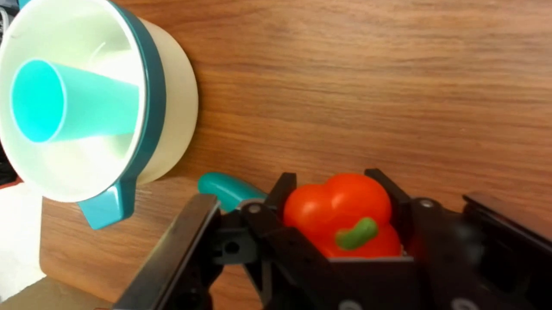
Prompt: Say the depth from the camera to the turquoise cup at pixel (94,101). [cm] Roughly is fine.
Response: About 19 cm from the camera.

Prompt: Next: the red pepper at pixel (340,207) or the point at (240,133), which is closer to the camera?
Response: The red pepper at pixel (340,207) is nearer.

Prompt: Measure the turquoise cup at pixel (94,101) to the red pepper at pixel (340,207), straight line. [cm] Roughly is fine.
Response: Estimated: 16 cm.

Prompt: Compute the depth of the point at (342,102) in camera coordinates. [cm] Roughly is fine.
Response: About 19 cm from the camera.

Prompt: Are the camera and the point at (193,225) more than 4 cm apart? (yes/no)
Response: Yes.

